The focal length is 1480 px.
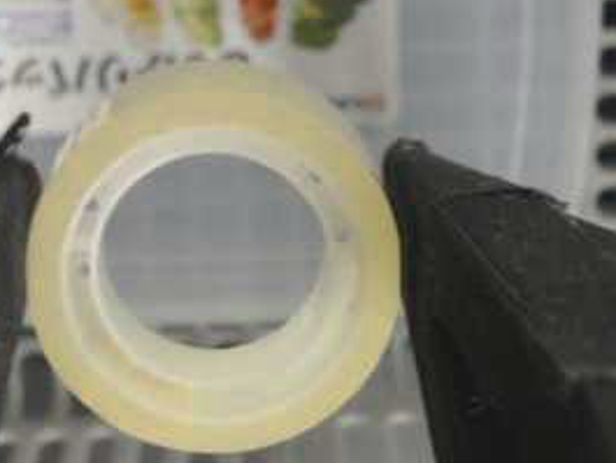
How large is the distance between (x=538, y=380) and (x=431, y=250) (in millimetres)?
40

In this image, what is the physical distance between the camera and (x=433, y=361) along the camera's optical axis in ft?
0.487

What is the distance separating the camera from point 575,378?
9.9cm

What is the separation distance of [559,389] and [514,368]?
12 millimetres

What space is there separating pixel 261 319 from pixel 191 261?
2.3 centimetres

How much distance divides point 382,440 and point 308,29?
123 mm

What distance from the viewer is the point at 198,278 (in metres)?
0.371

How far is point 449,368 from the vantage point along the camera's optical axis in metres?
0.147

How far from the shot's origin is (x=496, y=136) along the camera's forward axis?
364 mm

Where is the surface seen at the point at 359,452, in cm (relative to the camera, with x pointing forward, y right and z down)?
(41.1, 1.4, 6.0)

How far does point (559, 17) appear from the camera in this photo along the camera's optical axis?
35.5 cm

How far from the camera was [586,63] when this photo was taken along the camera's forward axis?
0.359 meters

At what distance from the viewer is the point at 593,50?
35.8cm

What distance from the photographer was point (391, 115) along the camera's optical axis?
1.182ft

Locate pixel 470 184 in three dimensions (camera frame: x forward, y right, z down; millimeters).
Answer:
(145, 16, -5)

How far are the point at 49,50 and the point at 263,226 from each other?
0.068 metres

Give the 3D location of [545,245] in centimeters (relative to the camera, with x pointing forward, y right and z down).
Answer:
(12.3, 2.0, 0.1)
